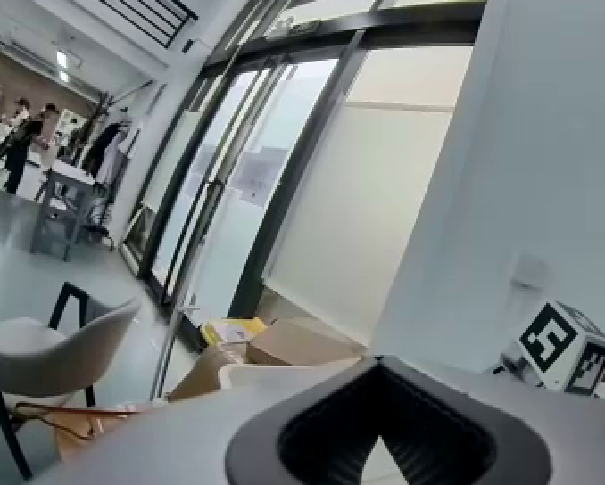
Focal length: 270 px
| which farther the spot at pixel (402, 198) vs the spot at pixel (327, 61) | the spot at pixel (327, 61) |
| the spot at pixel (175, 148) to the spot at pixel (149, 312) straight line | 2.02 m |
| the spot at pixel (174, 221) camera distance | 2.80 m |
